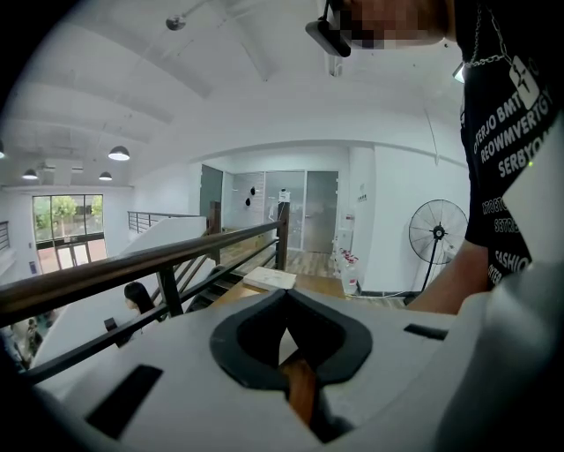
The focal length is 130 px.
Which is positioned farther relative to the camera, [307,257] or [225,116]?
[307,257]

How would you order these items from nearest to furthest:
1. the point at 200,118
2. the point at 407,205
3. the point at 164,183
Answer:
the point at 407,205, the point at 200,118, the point at 164,183

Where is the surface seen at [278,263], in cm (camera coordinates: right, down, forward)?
(-6.9, 54.8, 188.3)

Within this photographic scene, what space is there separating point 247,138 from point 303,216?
8.568 feet

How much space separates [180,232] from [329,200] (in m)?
3.606

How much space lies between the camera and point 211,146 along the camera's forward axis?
2211mm

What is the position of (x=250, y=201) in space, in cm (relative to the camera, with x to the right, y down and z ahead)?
(-107.4, -79.3, 437.4)

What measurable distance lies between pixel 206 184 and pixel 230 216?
1473mm

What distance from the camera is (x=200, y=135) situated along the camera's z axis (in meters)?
2.281

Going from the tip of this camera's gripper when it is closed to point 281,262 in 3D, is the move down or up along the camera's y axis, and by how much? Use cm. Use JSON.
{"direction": "down", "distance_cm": 51.3}

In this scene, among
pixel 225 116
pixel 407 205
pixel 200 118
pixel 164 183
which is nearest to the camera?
pixel 407 205

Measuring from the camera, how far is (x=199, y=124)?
226.9 centimetres

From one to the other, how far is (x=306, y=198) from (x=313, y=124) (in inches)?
91.49

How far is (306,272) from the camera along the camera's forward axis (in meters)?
2.678

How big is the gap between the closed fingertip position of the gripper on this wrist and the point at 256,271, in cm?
78.7

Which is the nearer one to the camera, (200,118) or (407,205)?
(407,205)

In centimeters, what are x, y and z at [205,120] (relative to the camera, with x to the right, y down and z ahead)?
(-165.6, -225.8, 221.0)

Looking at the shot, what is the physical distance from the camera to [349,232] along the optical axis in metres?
2.754

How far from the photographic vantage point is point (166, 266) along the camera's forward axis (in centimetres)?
38.3

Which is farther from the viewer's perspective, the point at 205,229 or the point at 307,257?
the point at 307,257

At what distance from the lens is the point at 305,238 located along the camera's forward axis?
4.009m

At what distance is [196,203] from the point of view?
3.125 m

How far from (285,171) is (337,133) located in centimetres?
248.6

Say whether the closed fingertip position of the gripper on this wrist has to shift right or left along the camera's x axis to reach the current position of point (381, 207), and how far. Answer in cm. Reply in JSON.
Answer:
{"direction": "right", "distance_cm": 133.4}

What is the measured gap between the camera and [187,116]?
7.761 feet

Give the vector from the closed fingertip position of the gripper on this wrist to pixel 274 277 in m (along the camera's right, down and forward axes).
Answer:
(-0.058, 0.262, 0.666)

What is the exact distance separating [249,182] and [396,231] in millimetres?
4157
